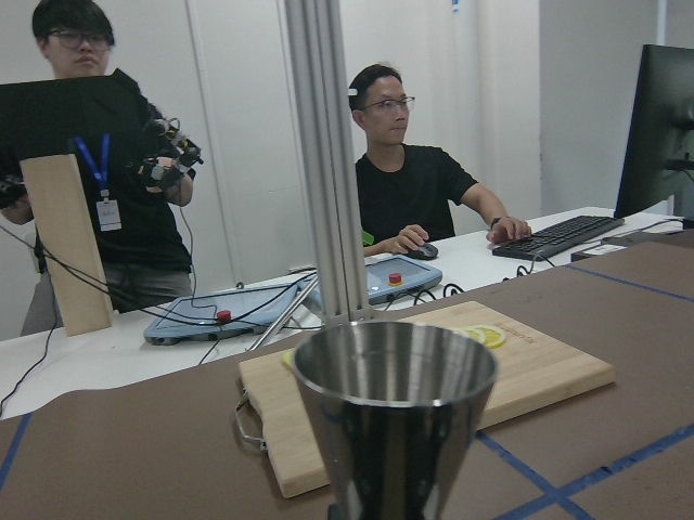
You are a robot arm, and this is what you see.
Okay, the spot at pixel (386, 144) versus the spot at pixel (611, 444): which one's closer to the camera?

the spot at pixel (611, 444)

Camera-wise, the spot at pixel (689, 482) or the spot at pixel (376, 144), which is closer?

the spot at pixel (689, 482)

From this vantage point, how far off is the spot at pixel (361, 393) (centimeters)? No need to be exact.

14 cm

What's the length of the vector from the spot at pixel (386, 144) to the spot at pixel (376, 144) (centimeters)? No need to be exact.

4 cm

